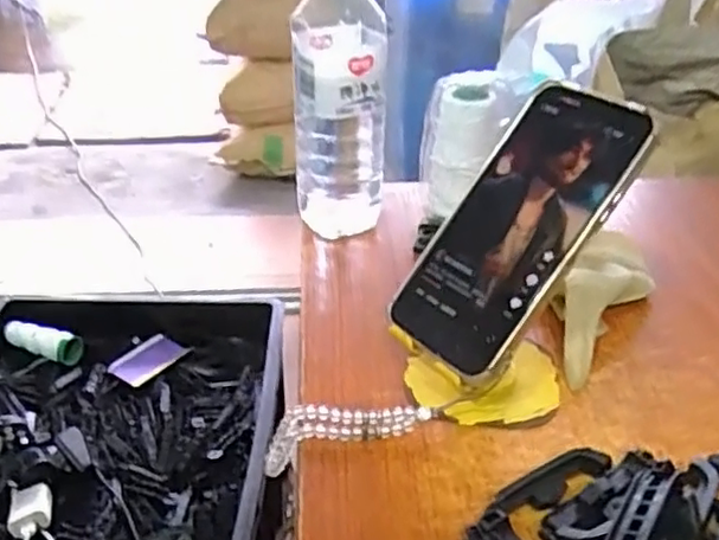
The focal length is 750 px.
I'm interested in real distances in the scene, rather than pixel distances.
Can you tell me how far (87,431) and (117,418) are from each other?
0.132ft

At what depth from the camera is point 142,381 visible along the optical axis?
38.08 inches

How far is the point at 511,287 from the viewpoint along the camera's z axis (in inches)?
15.98

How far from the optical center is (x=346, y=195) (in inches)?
24.26

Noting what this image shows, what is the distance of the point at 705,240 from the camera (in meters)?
0.646

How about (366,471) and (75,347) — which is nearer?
(366,471)

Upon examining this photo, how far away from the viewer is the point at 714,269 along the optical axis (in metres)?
0.601

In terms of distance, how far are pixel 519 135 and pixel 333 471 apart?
8.62 inches

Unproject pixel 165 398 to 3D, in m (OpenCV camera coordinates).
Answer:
(-0.249, 0.165, 0.944)

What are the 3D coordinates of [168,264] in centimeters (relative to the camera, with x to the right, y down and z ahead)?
(-45.1, -1.1, 175.6)

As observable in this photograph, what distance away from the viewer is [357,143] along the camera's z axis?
56.8 cm

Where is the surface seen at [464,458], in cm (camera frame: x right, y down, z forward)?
(5.7, 10.2, 40.2)

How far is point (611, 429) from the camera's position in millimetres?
423

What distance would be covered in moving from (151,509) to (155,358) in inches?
9.95

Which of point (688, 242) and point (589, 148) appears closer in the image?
point (589, 148)

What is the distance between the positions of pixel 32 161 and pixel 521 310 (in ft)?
7.238

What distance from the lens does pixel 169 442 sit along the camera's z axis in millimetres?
885

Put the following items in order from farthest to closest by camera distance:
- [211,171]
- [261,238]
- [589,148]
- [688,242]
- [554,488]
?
[211,171], [261,238], [688,242], [589,148], [554,488]

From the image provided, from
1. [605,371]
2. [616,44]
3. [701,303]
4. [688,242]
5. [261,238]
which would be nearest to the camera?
[605,371]

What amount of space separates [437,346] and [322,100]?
0.220 metres

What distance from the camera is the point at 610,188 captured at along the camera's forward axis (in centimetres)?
39.6

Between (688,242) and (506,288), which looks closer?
(506,288)

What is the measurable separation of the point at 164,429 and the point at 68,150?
65.66 inches
